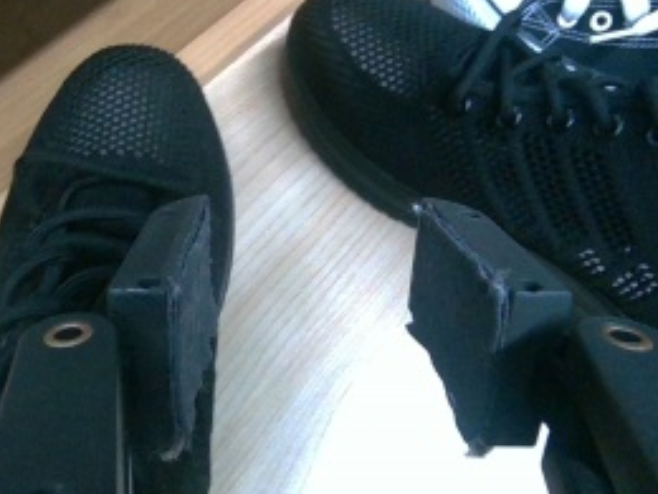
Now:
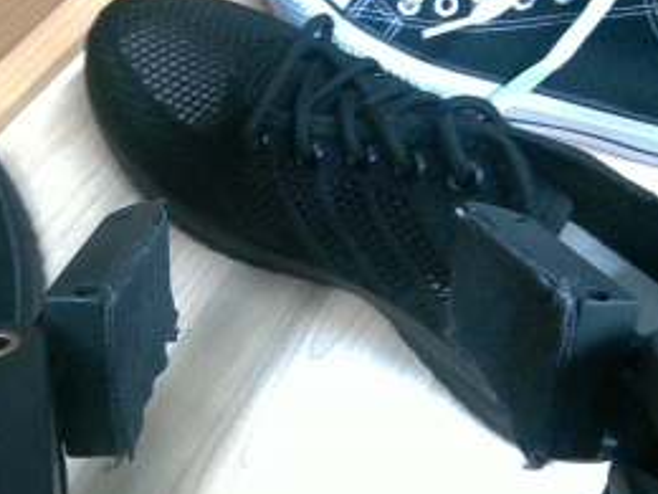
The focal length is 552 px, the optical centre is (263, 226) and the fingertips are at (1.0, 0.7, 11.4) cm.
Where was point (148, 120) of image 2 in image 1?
[351, 85]
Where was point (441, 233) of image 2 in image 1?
[628, 184]
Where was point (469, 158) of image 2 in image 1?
out of view
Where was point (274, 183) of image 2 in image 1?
[469, 141]
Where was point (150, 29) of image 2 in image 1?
[358, 12]
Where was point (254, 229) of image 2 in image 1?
[435, 184]
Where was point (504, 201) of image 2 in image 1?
out of view
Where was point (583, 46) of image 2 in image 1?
out of view
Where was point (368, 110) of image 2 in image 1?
[572, 82]
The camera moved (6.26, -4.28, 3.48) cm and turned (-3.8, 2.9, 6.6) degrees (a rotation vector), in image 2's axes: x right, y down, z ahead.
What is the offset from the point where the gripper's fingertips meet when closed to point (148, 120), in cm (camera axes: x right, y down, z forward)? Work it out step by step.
Match in image 1: (351, 85)
Lens distortion: small
Corrected for the turn = (351, 85) rotated by (3.8, -2.9, -6.6) degrees = (305, 39)
Parallax in x = 305 − 148 = 157 px
Pixels from centre = 305 − 263 = 42 px
Depth = (focal length × move right − pixels from centre × move ahead) ÷ parallax = (552 × 6.26 − 42 × 3.48) ÷ 157 = (3455.52 − 146.16) ÷ 157 = 3309.36 ÷ 157 = 21.1 cm
Right of the camera = (x − centre x) × depth ÷ focal length = (148 − 263) × 21.1 ÷ 552 = -4.4 cm
Down from the camera = (y − centre y) × depth ÷ focal length = (120 − 226) × 21.1 ÷ 552 = -4.1 cm
Offset = (right, down, depth) − fingertips = (-4.4, -4.1, 21.1) − (1.0, 0.7, 11.4) = (-5.4, -4.8, 9.7) cm
Would the fingertips close on that exact spot? no
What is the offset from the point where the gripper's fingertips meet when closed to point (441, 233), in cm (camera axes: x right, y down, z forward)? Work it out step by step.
Match in image 1: (628, 184)
Lens distortion: small
Corrected for the turn = (628, 184) rotated by (3.8, -2.9, -6.6) degrees = (583, 110)
Parallax in x = 583 − 441 = 142 px
Pixels from centre = 583 − 263 = 320 px
Depth = (focal length × move right − pixels from centre × move ahead) ÷ parallax = (552 × 6.26 − 320 × 3.48) ÷ 142 = (3455.52 − 1113.6) ÷ 142 = 2341.92 ÷ 142 = 16.5 cm
Right of the camera = (x − centre x) × depth ÷ focal length = (441 − 263) × 16.5 ÷ 552 = 5.3 cm
Down from the camera = (y − centre y) × depth ÷ focal length = (233 − 226) × 16.5 ÷ 552 = 0.2 cm
Offset = (right, down, depth) − fingertips = (5.3, 0.2, 16.5) − (1.0, 0.7, 11.4) = (4.3, -0.5, 5.1) cm
Would the fingertips close on that exact spot? no
